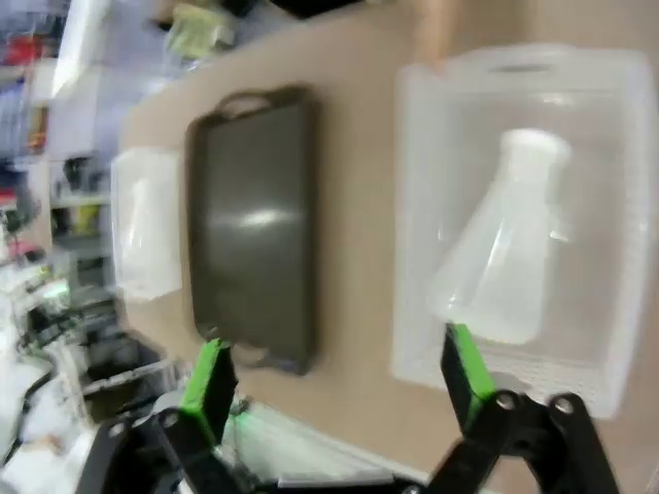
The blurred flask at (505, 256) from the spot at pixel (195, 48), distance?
Around 6.8 feet.
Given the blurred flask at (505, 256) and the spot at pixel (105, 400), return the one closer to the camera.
The blurred flask at (505, 256).
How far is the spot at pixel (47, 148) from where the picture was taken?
Around 18.3 feet.
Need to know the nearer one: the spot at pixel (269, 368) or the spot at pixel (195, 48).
The spot at pixel (269, 368).
